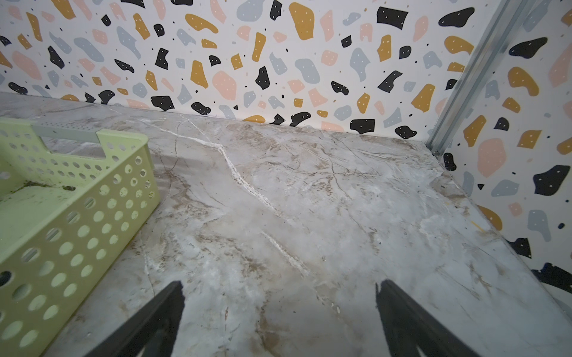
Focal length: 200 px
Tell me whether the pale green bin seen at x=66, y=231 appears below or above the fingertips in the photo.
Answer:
above
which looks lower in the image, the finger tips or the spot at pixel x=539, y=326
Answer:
the spot at pixel x=539, y=326
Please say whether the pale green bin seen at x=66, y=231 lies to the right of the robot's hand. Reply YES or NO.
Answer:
NO
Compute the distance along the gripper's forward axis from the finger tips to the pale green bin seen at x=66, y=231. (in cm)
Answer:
5 cm
